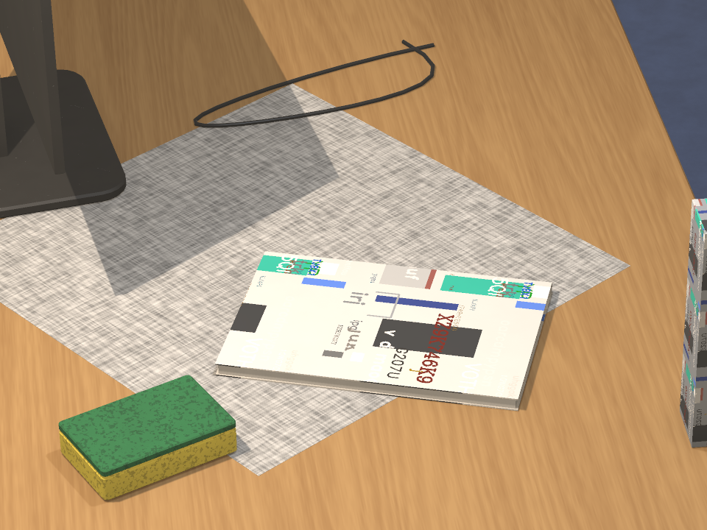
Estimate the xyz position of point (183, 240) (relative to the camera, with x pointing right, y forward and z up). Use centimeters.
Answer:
(-14.0, 238.2, 2.0)

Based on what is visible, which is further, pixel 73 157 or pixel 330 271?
pixel 73 157

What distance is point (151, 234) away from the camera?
239.0 cm

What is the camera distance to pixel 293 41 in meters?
2.659

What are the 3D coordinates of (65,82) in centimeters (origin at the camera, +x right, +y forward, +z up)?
(-25.8, 258.3, 16.4)

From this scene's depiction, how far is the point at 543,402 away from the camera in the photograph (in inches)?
86.10

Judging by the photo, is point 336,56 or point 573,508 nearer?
point 573,508

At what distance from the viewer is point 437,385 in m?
2.188

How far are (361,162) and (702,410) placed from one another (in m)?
0.481

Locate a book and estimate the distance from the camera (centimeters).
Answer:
[387, 330], 224.9 centimeters

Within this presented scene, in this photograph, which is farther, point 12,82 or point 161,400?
point 12,82

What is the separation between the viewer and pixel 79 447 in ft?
6.902

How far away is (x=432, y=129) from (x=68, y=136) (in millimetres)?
317

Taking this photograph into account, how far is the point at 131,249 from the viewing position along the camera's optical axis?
2372mm

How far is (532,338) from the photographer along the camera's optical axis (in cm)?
223.7

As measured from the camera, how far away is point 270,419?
2.173m

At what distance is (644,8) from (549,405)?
215.6 centimetres

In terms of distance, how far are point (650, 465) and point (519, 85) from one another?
563 millimetres
